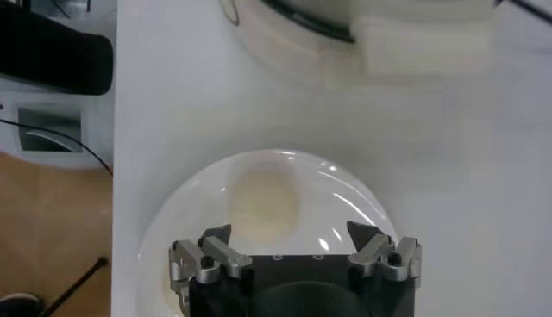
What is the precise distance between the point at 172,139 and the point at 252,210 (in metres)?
0.127

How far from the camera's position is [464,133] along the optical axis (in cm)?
36.8

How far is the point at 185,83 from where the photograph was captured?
339mm

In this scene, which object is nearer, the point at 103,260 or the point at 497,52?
the point at 497,52

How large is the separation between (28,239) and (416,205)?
1.280 meters

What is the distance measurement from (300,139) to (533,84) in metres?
0.322

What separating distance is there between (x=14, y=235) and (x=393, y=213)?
129.1cm

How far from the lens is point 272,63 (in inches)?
13.67

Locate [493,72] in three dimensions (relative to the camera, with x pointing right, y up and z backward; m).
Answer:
(0.284, 0.120, -0.371)

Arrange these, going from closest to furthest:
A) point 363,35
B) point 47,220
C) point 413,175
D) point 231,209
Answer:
1. point 363,35
2. point 231,209
3. point 413,175
4. point 47,220

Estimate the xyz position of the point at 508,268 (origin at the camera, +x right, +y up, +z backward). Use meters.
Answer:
(0.304, -0.138, -0.372)

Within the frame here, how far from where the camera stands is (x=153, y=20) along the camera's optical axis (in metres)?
0.336

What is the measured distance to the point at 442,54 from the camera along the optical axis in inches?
6.27

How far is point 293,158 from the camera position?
32.0 cm

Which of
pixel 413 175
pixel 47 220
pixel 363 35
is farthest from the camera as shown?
pixel 47 220

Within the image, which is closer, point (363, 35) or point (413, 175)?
point (363, 35)

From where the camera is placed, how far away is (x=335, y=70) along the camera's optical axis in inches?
13.90

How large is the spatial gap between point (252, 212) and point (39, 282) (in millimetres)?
1145

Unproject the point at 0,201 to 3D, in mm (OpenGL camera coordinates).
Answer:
(-995, -134, -1009)

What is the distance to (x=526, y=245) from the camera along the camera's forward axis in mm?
374

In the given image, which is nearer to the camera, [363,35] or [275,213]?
[363,35]

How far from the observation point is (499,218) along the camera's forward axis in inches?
14.61

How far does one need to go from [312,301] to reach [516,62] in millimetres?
435
